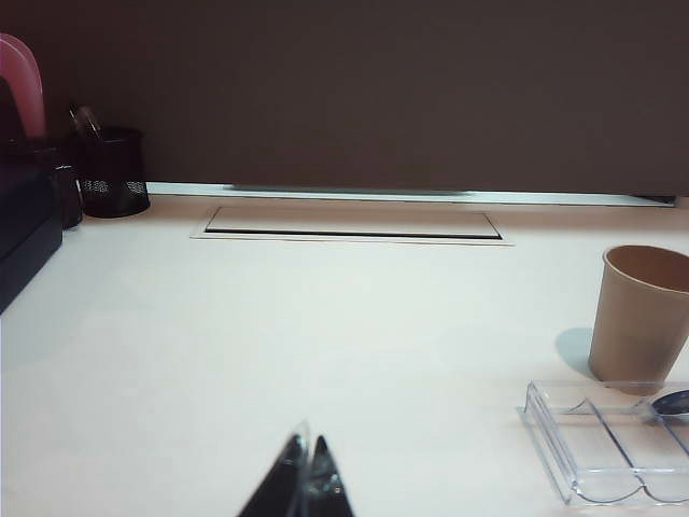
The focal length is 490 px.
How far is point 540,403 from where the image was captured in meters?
0.346

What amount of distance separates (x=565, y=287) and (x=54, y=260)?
53.6cm

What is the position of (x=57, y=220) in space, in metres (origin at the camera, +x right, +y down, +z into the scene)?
(-0.319, -0.043, 0.530)

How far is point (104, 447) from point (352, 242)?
1.159ft

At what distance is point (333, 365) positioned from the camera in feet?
1.239

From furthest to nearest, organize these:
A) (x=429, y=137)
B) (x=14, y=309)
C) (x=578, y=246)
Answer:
(x=429, y=137)
(x=578, y=246)
(x=14, y=309)

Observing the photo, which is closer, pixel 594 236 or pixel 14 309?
pixel 14 309

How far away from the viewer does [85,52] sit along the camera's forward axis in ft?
2.013

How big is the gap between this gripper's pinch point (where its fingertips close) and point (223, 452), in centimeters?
23.0

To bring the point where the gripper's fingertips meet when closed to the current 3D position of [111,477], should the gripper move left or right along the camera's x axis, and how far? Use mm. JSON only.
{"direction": "left", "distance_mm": 129}

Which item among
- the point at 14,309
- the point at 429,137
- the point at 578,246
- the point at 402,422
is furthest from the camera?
the point at 429,137

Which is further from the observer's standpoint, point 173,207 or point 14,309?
point 173,207

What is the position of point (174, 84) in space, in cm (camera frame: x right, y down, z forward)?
(-23.1, -22.6, 63.4)

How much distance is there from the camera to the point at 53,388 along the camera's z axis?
1.132ft

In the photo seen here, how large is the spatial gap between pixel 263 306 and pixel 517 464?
0.252m

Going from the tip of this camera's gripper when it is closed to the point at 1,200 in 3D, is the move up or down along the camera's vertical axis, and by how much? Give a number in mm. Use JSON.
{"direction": "up", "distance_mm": 88}

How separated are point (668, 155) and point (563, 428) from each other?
0.543m

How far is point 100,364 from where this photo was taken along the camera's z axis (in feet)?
1.216

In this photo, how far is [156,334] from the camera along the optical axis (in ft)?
1.334

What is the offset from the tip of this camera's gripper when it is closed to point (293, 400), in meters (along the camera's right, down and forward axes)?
(-0.033, 0.060, 0.247)

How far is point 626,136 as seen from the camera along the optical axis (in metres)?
0.679

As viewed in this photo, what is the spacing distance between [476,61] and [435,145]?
11.6 cm

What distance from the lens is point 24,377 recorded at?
1.160ft

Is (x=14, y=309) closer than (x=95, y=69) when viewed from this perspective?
Yes

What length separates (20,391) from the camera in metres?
0.341

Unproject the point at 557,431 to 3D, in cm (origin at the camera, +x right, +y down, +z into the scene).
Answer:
(12.9, 10.8, 31.1)

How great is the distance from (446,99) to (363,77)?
0.114m
